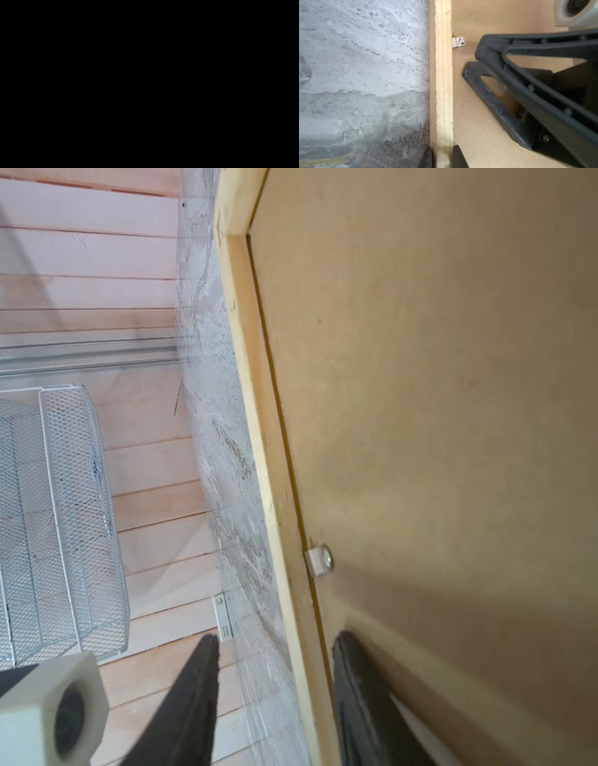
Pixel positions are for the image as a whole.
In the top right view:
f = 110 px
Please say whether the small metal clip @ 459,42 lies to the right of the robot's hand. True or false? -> true
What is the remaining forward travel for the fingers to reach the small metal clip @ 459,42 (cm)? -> Around 4.6 cm forward.
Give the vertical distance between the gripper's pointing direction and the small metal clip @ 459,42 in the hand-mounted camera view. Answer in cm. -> You need 7.6 cm up.
